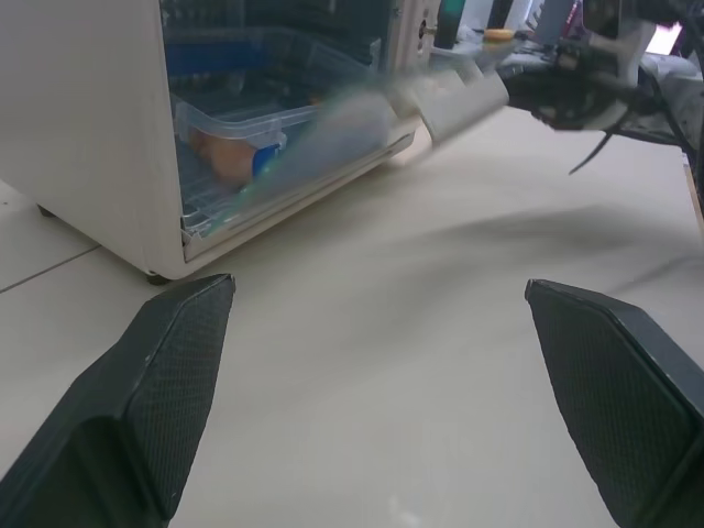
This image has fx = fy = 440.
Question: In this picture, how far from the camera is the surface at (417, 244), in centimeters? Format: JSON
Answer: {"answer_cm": 32.2}

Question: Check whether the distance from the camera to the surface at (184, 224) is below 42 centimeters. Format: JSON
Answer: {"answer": true}

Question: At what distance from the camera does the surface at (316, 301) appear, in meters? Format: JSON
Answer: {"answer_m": 0.258}

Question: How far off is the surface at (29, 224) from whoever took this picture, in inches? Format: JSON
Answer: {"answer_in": 11.5}

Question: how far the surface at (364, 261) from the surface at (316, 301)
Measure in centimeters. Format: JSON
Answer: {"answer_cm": 5.5}

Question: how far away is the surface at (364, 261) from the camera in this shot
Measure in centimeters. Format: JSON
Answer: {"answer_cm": 29.8}

